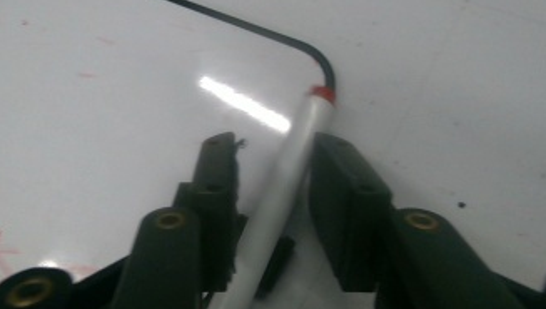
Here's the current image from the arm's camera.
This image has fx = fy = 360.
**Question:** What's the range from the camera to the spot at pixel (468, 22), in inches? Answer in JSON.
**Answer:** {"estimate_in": 5.4}

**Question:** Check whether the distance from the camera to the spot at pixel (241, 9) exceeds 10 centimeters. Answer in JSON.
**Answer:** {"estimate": true}

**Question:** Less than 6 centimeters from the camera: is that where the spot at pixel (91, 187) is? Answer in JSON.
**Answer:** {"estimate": false}

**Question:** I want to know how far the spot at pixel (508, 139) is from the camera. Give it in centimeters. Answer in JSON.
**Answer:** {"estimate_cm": 12.0}

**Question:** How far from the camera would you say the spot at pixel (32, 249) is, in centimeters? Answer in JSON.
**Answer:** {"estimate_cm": 11.5}

